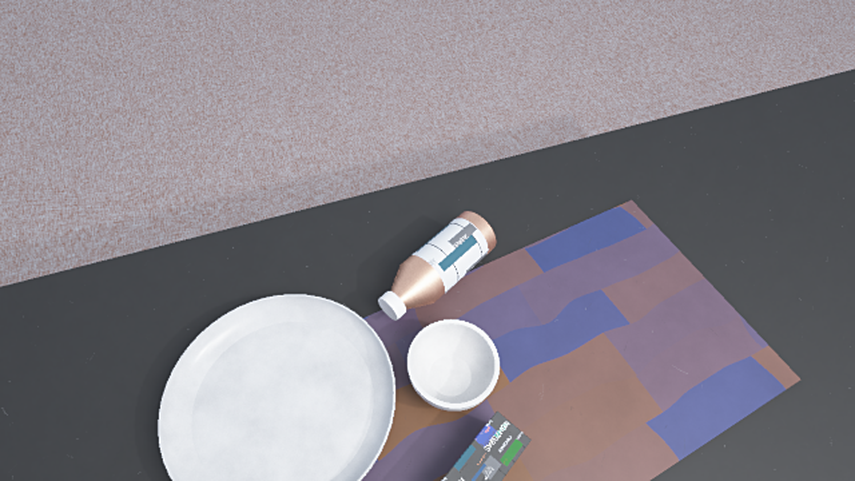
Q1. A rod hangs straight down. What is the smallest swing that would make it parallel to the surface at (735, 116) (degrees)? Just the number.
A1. 90

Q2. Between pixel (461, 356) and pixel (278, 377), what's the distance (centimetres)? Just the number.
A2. 19.1

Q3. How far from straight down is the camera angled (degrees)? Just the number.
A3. 35

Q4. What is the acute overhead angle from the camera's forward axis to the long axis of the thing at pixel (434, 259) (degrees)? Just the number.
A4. 40

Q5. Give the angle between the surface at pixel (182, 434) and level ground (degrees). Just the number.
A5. 28

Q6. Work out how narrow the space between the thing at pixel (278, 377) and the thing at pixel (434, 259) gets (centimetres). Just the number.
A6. 2.6

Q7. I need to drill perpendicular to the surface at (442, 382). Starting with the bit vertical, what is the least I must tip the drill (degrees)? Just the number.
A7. 0

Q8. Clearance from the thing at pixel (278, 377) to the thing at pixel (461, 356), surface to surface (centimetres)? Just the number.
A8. 1.5

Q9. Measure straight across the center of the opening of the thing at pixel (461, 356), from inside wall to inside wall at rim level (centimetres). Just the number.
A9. 8.2

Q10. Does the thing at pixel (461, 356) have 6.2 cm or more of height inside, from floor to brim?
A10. no

